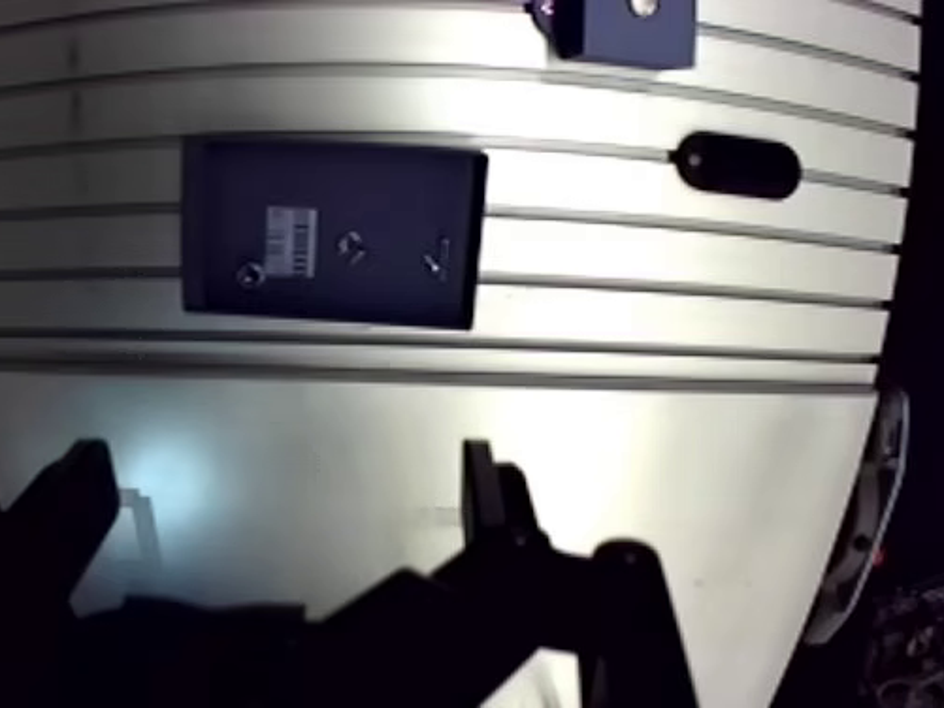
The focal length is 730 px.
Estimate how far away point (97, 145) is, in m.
0.493
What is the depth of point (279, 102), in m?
0.480
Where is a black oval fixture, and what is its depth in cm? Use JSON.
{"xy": [739, 166], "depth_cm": 47.2}
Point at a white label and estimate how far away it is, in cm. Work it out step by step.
Position in the image: (291, 219)
Endpoints: (289, 278), (292, 208)
Apparent span = √((292 - 289)² + (278 - 208)²) = 70 px
Physical span ≈ 5.1 cm
Distance from the camera = focal length × physical span / apparent span = 730 × 5.1 / 70 = 53.2 cm
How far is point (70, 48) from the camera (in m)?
0.460
